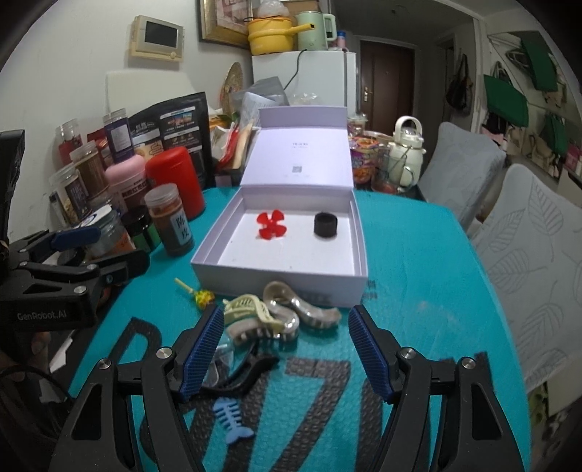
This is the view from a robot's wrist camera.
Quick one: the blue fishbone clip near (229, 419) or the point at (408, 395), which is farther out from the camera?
blue fishbone clip near (229, 419)
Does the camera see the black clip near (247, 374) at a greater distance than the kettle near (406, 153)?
no
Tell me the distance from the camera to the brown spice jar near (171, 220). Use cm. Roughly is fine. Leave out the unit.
32
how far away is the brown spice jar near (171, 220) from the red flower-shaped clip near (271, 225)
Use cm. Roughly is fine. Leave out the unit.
17
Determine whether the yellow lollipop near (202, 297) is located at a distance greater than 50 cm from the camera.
no
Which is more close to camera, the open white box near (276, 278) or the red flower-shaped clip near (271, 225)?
open white box
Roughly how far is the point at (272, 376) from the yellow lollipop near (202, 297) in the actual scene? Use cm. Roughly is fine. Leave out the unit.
13
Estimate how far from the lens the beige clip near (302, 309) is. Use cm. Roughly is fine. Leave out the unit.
24
